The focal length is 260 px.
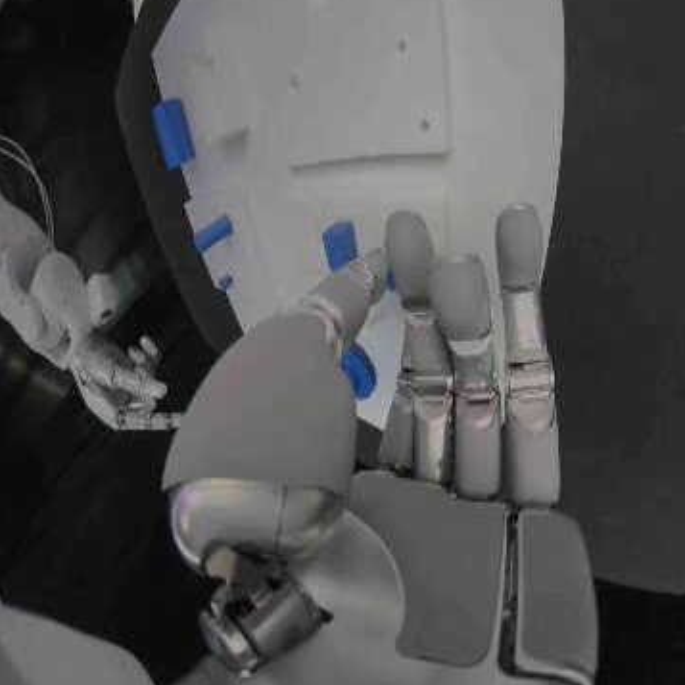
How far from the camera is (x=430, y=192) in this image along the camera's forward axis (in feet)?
0.382

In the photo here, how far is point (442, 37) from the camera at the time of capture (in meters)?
0.073

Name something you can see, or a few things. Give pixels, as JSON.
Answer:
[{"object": "board", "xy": [425, 20]}]

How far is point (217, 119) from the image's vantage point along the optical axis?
0.491ft

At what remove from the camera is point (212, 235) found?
0.216 meters
